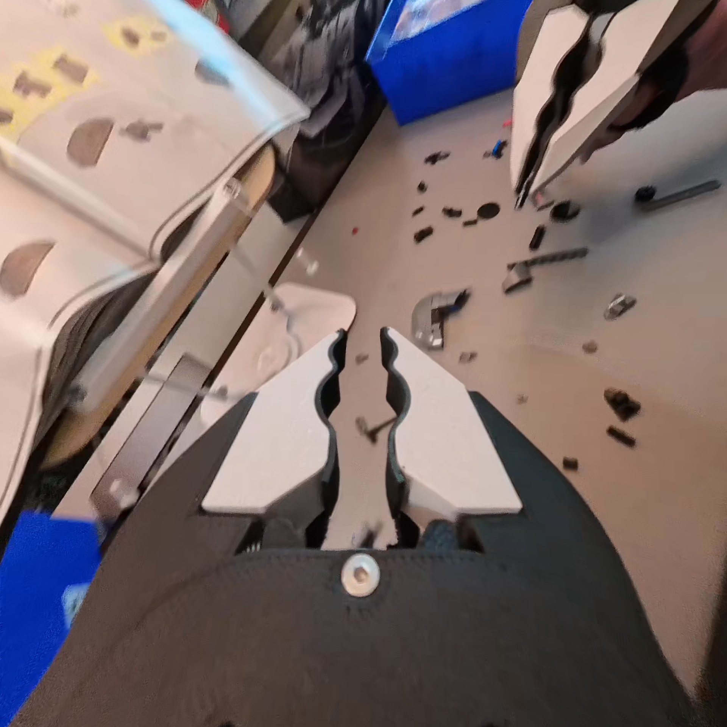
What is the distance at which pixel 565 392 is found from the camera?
0.24m

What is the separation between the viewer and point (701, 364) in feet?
0.69

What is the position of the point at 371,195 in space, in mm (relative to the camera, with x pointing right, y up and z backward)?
(12, 252, -459)

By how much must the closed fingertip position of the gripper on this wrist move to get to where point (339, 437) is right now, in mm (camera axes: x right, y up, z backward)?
(-25, -91, -159)

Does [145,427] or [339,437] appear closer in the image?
[339,437]

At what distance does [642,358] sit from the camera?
0.738ft

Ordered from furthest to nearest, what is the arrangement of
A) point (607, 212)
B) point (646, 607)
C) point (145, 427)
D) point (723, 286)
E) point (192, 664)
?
1. point (145, 427)
2. point (607, 212)
3. point (723, 286)
4. point (646, 607)
5. point (192, 664)

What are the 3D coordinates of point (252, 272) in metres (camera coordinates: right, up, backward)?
(-0.121, 0.099, -0.333)

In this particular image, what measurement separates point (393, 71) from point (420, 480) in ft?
1.86

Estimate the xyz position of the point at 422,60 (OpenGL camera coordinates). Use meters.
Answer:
(0.079, 0.406, -0.409)

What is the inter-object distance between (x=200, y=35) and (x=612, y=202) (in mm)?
408

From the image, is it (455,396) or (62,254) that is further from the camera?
(62,254)

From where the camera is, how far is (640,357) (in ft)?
0.74

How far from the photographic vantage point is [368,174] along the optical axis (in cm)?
48.4

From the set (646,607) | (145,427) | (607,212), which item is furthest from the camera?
(145,427)

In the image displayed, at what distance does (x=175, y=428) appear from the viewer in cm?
43.6

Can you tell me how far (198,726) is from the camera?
0.118ft

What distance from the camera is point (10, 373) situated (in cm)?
17.9

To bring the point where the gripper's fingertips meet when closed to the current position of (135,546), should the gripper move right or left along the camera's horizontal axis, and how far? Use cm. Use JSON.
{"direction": "left", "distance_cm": 4.2}

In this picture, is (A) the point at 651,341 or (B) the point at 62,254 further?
(A) the point at 651,341

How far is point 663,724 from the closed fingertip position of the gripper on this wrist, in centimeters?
13.4

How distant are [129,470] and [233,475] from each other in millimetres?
501

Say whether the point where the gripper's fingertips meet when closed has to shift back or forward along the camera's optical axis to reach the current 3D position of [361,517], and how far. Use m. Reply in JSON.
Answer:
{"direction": "forward", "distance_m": 0.116}

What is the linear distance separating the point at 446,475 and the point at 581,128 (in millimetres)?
207

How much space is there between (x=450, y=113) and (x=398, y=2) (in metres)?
0.21

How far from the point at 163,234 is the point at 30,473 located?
0.631 ft

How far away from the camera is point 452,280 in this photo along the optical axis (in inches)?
12.98
